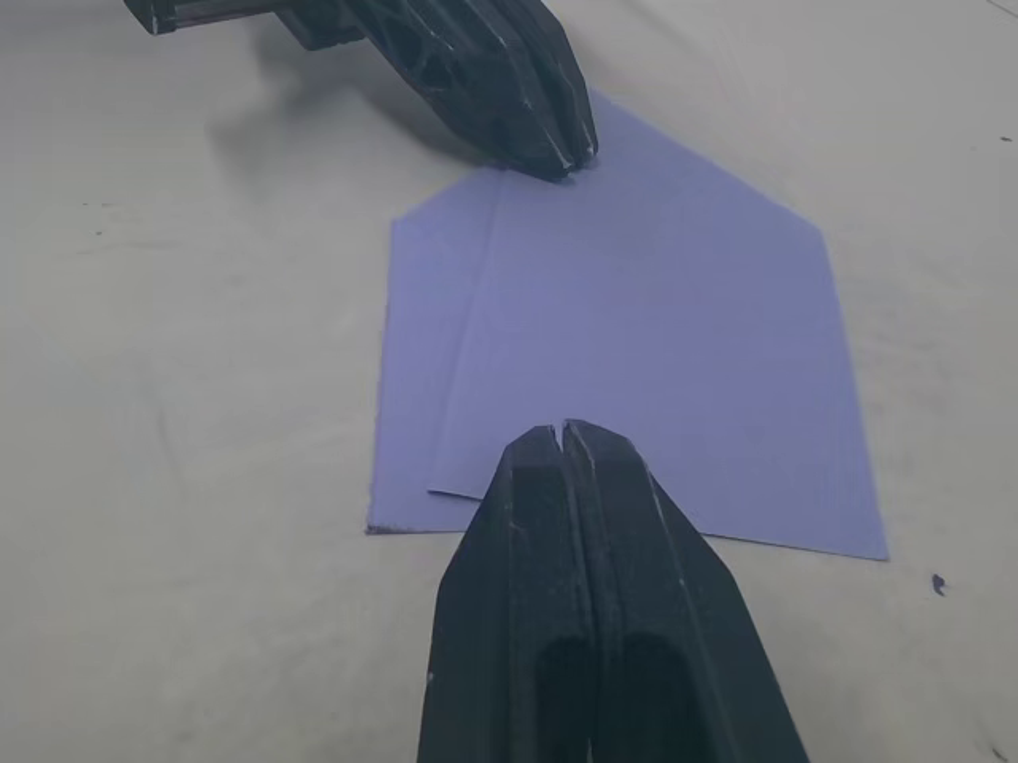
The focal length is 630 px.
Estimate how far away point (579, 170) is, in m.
0.148
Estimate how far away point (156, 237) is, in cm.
12.4
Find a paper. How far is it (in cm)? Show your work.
Pixel: (656, 302)
Edge pixels: (478, 287), (846, 345)
Size in the image = sqrt((846 - 478)**2 + (345 - 287)**2) = 373 px
Physical size ~ 8.0 cm
Distance from the camera = focal length * physical size / size in the image = 630 * 8.0 / 373 = 13.5 cm
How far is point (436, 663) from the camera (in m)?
0.061
